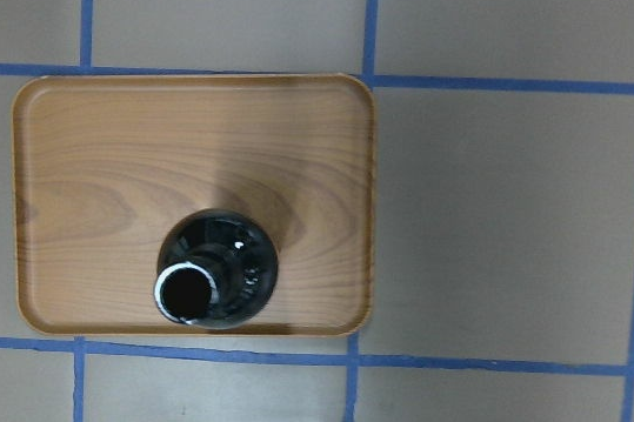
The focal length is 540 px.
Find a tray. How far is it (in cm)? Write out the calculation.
Location: (120, 155)
Opposite edges: (15, 205), (372, 205)
Apparent size = 372 - 15 = 357 px
Real size: about 31.1 cm
Distance = focal length * real size / apparent size = 540 * 31.1 / 357 = 47.0 cm
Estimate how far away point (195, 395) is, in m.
0.488
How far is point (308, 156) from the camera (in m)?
0.467
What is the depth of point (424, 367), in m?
0.481
